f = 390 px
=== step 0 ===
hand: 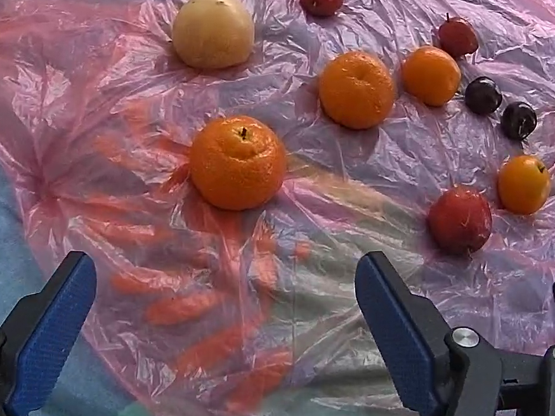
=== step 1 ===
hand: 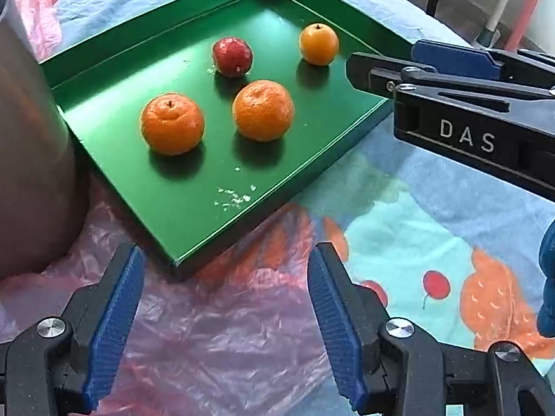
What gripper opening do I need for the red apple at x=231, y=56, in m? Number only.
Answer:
0.034
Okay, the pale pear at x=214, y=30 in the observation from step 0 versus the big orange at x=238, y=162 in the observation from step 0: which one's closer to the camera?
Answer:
big orange
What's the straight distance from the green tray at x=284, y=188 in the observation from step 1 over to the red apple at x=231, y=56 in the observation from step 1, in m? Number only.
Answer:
0.131
